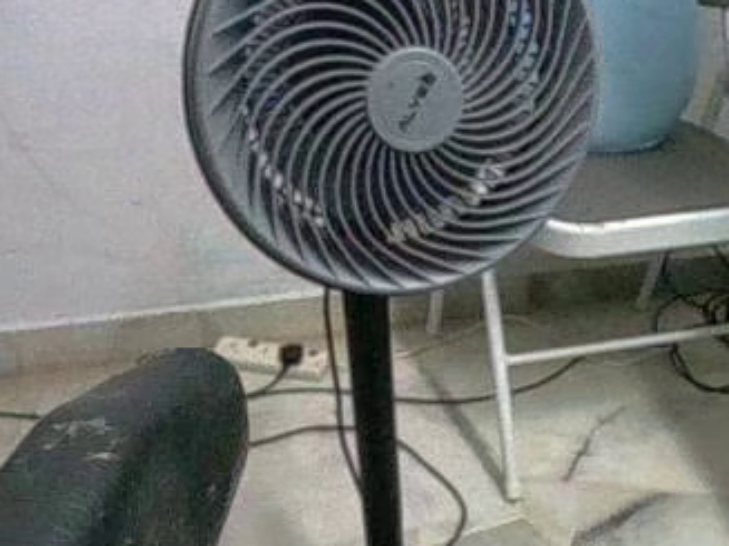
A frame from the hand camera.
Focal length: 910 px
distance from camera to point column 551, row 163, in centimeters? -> 60.3 cm.
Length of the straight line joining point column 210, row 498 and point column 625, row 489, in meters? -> 1.183 m.
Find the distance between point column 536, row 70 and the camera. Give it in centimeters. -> 58.1 cm.
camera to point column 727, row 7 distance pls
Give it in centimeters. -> 125.8 cm.
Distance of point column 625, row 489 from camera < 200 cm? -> Yep.
